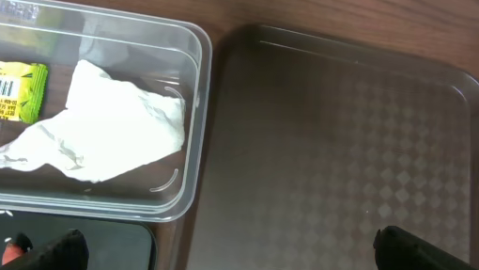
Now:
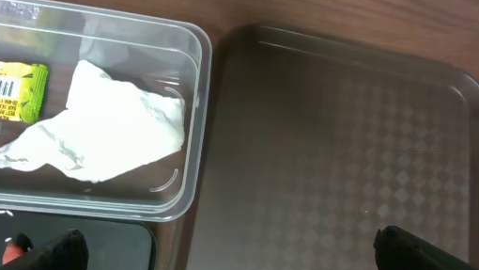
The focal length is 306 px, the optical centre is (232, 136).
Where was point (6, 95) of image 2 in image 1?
[5, 95]
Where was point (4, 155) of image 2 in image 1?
[3, 155]
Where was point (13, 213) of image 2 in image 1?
[13, 213]
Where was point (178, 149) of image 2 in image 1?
[179, 149]
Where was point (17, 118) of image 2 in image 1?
[16, 117]
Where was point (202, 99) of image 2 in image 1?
[202, 98]
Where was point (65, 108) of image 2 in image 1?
[64, 108]
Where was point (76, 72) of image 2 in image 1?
[76, 72]
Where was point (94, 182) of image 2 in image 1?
[94, 182]
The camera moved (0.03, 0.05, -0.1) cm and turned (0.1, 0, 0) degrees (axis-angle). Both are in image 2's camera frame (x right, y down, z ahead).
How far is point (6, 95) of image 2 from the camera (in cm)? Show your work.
Match in image 1: (5, 95)
Lens distortion: small
Without the rotation = (5, 95) rotated by (-0.1, 0, 0) degrees = (5, 96)
Parallax in x = 5 - 6 = -1 px, too small to triangulate
Depth ~ 25.7 cm
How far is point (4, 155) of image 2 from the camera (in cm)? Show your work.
Match in image 1: (3, 155)
Lens distortion: small
Without the rotation = (3, 155) rotated by (-0.1, 0, 0) degrees = (3, 156)
Parallax in x = 3 - 4 = -1 px, too small to triangulate
Depth ~ 24.9 cm
